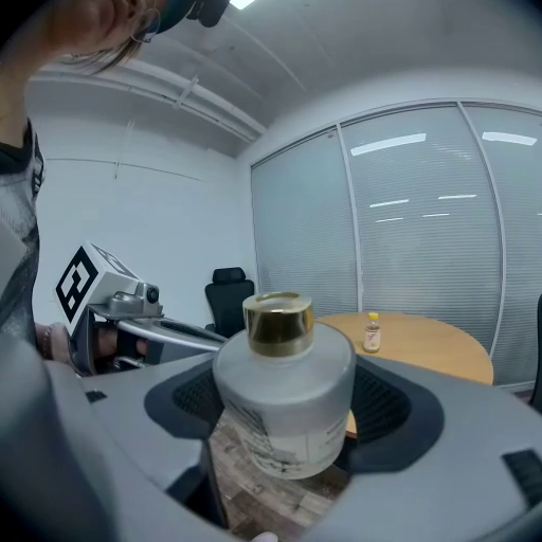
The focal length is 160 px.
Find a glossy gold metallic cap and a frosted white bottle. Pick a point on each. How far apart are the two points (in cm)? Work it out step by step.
Glossy gold metallic cap: pixel (278, 321), depth: about 6.2 cm
Frosted white bottle: pixel (286, 373), depth: about 5.9 cm
Gap in the image plane: about 2.1 cm
Depth gap = 6.2 - 5.9 = 0.3 cm
Total distance = sqrt(gap in the image plane^2 + depth gap^2) = sqrt(2.1^2 + 0.3^2) = 2.1 cm
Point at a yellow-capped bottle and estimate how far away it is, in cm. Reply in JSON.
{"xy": [373, 330], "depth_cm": 59.2}
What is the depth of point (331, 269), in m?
1.311
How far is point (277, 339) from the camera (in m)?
0.061
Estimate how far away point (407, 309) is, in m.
1.009
